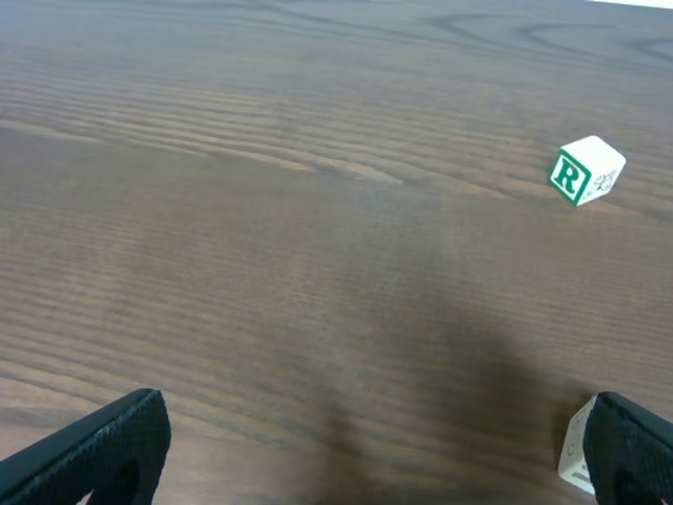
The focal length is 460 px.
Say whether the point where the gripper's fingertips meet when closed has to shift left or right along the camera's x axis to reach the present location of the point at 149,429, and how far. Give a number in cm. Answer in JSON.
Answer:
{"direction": "left", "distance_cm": 4.4}

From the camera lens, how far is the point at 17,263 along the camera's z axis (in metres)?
0.276

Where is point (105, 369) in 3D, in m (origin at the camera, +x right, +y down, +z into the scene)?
(-0.112, 0.057, 0.231)

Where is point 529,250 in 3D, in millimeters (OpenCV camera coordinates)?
(118, -1, 269)

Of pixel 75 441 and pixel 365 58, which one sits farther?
pixel 365 58

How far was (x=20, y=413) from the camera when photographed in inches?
8.64

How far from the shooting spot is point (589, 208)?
289mm

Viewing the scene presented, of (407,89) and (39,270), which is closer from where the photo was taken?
(39,270)

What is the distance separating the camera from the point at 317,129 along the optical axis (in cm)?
34.9

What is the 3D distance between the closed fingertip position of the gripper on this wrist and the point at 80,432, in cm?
5.2

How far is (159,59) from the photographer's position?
420mm

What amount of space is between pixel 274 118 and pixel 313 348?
0.661ft

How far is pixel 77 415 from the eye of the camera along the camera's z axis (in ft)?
0.713

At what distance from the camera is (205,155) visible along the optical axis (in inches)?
13.15

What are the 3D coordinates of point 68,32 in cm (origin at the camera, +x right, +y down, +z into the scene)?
(-25.6, -21.1, 45.6)

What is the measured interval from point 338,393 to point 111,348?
0.118 m

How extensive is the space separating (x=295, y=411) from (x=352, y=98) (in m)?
0.259

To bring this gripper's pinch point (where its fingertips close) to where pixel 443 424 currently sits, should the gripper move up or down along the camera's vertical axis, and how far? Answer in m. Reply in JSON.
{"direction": "down", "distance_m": 0.045}

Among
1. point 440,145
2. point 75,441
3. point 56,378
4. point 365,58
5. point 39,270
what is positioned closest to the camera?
point 75,441

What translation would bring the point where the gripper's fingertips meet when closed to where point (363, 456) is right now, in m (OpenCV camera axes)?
(0.005, 0.056, 0.104)

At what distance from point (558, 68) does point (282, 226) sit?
30.5 cm

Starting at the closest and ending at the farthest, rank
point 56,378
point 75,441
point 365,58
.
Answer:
point 75,441
point 56,378
point 365,58

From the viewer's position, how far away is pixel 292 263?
0.882ft

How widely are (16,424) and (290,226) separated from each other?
166 mm

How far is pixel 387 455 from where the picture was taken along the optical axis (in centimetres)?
19.9

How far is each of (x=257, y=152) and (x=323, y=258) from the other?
111 mm

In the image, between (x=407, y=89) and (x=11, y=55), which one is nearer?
(x=407, y=89)
